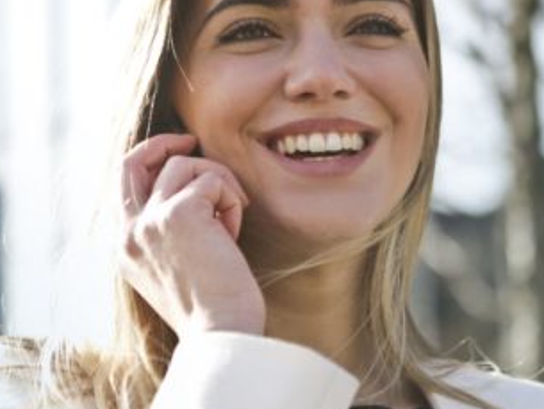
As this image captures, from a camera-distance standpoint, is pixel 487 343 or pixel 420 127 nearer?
pixel 420 127

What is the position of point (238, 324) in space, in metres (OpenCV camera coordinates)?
(-0.04, 0.13, 2.04)

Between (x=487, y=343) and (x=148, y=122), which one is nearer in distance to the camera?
(x=148, y=122)

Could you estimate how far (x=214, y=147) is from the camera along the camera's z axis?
7.67 ft

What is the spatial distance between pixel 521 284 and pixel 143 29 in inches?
168

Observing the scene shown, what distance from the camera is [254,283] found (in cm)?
210

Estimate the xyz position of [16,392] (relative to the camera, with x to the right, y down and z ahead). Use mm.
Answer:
(-308, 226, 2234)

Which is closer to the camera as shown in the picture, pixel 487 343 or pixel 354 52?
pixel 354 52

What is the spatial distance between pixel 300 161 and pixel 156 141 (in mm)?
182

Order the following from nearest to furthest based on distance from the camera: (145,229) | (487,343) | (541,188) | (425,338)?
(145,229)
(425,338)
(541,188)
(487,343)

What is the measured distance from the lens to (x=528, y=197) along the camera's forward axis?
6.41 meters

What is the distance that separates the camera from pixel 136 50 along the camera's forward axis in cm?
248

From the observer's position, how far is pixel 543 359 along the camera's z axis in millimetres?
6403

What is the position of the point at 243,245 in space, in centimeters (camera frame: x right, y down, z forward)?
(-4, 5, 239)

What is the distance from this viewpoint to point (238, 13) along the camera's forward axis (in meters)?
2.33

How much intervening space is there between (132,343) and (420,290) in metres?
11.4

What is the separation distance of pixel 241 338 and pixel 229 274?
0.15 metres

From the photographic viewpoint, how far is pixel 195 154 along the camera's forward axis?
2400 mm

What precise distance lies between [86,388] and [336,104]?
465 millimetres

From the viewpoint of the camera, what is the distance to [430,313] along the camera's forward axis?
44.6 ft

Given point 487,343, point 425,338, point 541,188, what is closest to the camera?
point 425,338

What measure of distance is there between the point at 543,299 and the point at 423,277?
7.20 metres

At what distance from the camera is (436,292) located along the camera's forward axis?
13.6m
